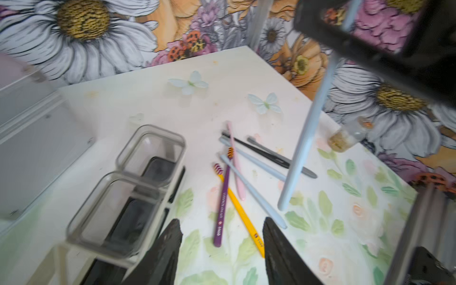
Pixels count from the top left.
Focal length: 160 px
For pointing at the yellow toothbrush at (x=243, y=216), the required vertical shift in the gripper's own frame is down.
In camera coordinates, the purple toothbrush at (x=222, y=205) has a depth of 0.302 metres.
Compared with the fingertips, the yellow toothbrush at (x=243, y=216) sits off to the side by 0.039 metres right.
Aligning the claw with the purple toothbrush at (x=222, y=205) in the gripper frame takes 0.002 metres left and 0.154 metres down.
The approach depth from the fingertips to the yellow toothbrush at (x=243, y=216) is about 0.145 metres.
